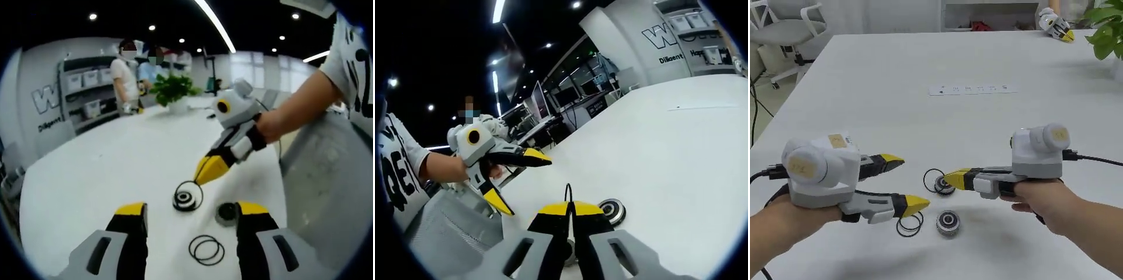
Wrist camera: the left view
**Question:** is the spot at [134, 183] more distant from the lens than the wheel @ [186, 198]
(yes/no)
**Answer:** Yes.

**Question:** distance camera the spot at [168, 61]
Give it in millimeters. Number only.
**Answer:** 3191

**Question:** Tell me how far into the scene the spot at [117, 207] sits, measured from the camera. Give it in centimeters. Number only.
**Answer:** 20.9

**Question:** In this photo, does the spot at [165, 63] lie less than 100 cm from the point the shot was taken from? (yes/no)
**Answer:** No.

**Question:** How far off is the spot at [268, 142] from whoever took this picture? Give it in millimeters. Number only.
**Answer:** 220

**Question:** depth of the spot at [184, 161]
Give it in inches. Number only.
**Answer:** 13.8

